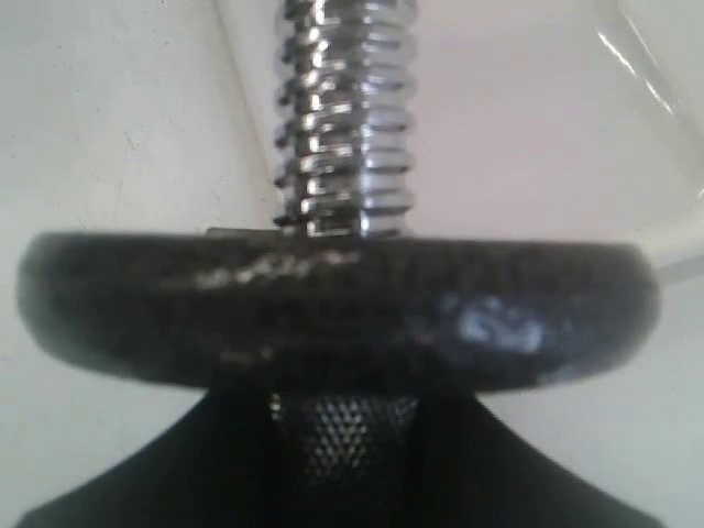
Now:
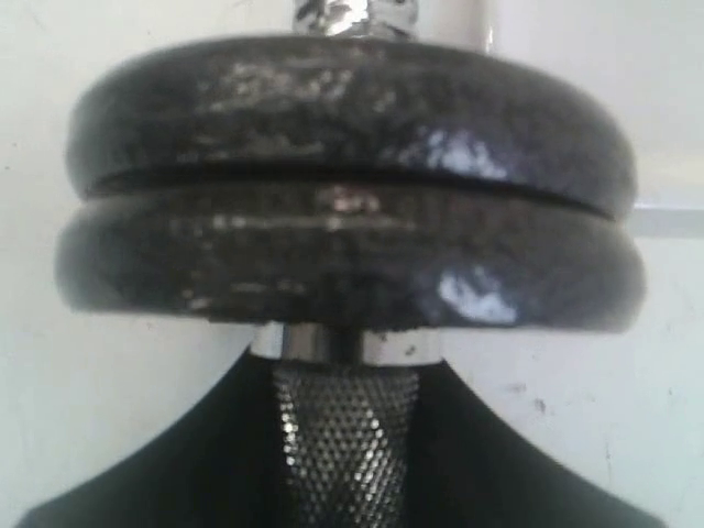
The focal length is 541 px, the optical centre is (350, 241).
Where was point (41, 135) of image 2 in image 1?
out of view
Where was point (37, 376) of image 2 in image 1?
out of view
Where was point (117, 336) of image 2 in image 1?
out of view
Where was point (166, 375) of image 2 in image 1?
out of view
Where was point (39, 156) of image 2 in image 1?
out of view
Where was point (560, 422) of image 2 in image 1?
out of view
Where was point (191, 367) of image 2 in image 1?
out of view
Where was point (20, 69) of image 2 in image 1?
out of view
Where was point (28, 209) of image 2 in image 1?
out of view
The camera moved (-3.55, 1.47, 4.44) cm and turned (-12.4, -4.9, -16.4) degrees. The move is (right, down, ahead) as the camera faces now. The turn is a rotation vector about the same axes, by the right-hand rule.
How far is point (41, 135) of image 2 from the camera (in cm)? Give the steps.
Same point in image 1: out of view, so can't triangulate
Depth ~ 14.3 cm
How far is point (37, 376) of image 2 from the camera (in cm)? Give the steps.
Same point in image 1: out of view, so can't triangulate
Depth ~ 13.1 cm
